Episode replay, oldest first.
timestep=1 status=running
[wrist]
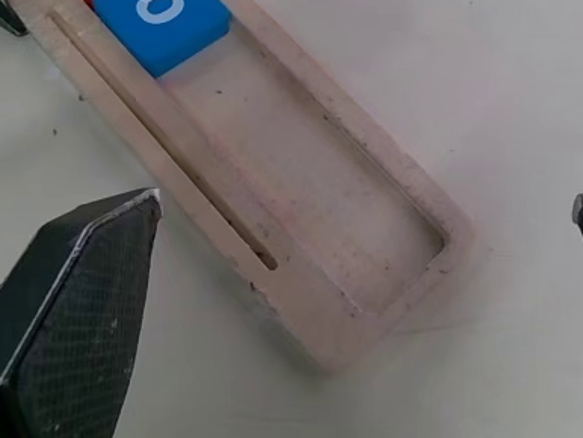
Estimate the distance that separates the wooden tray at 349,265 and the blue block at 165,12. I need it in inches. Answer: 3.8
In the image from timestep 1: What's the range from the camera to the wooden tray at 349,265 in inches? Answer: 6.5
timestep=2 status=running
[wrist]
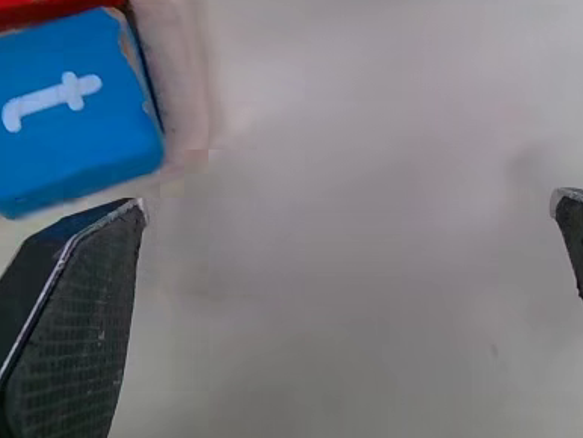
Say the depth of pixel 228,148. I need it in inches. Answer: 4.5
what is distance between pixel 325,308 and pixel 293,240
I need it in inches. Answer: 0.5
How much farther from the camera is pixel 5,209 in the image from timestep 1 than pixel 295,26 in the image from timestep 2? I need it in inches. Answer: 1.8
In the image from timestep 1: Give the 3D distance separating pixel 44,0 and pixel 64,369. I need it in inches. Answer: 6.0
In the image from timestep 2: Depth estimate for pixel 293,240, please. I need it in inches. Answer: 4.5
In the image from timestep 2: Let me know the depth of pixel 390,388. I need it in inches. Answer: 4.3
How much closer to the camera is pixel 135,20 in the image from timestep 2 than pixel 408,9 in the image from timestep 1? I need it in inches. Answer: 3.1
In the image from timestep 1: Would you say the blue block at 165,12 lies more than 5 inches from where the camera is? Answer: Yes.
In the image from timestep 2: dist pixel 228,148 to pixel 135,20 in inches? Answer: 1.3
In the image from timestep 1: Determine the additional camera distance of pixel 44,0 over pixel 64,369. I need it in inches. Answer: 4.5
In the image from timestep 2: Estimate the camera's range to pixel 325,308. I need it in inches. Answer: 4.4
